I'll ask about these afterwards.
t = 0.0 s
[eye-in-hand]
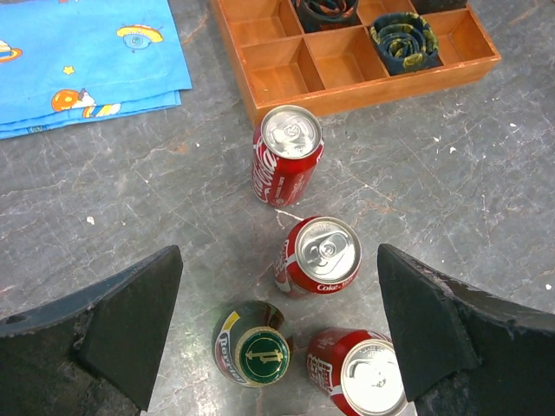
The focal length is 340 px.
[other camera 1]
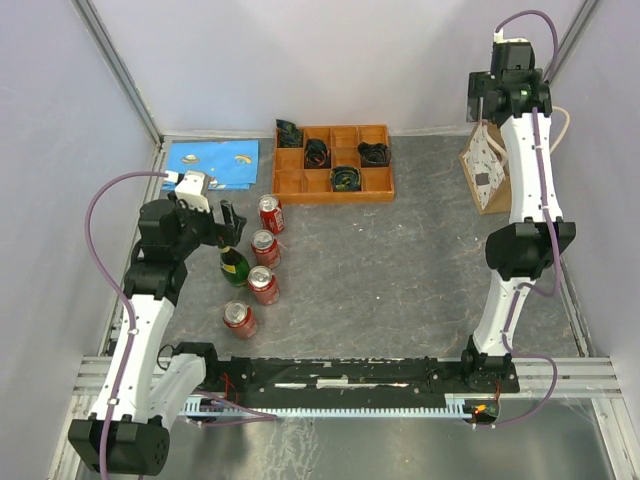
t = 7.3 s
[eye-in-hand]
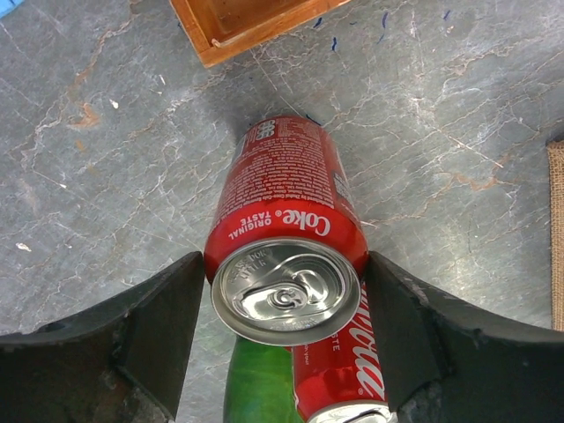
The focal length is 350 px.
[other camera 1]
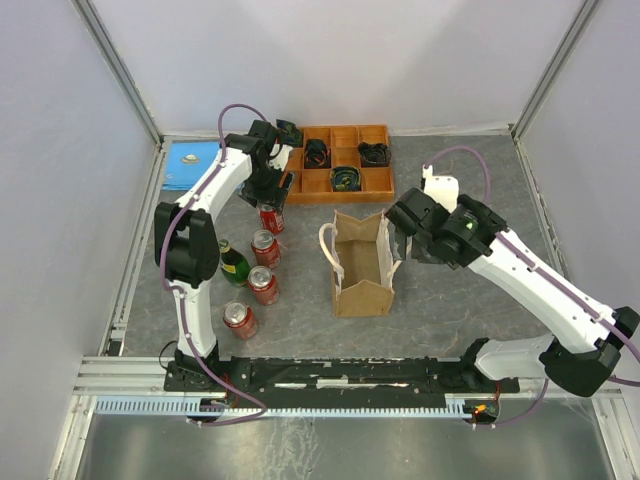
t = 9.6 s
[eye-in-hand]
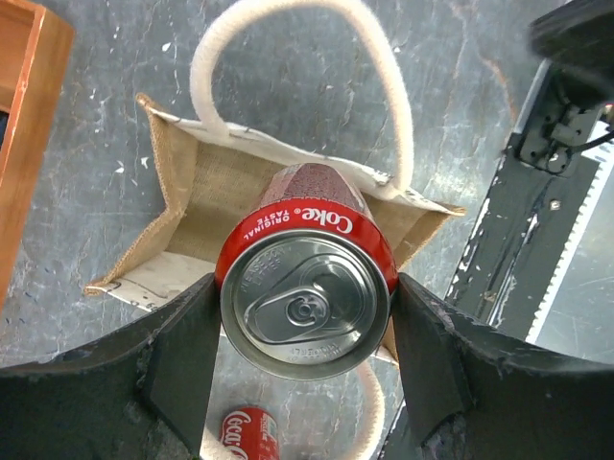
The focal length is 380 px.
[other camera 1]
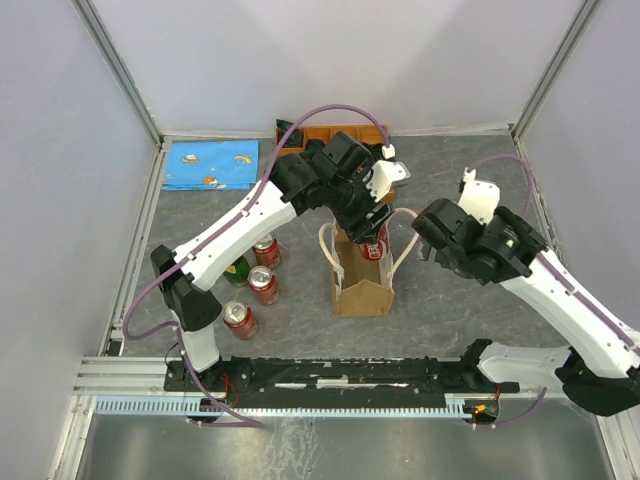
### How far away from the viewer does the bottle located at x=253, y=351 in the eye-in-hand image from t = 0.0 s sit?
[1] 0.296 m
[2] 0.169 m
2

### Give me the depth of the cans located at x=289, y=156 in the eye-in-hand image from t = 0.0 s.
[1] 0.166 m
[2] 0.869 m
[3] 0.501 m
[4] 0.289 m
4

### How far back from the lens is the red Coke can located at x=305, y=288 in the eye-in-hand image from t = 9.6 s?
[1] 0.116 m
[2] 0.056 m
1

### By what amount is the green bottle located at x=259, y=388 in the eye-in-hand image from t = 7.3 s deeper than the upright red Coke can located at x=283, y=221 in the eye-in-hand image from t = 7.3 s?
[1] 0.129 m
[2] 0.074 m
1

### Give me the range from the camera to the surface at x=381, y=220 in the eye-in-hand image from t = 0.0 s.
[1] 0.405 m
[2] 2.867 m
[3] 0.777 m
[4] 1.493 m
1

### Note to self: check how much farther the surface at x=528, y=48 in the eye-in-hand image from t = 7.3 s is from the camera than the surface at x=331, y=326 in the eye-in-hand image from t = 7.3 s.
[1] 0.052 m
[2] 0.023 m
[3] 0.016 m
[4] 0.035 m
1

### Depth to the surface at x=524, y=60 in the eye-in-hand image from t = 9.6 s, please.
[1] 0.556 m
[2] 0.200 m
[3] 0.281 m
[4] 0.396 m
4

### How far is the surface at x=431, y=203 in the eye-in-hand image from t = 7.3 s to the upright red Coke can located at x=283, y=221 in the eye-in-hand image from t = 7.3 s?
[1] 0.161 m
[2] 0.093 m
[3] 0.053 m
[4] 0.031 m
1

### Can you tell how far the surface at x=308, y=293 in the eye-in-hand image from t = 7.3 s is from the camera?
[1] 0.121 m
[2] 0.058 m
1

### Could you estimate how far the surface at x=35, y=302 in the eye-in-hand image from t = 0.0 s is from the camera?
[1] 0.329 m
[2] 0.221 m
1

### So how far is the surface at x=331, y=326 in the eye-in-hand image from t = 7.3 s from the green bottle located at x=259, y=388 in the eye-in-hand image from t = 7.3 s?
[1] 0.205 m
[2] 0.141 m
2

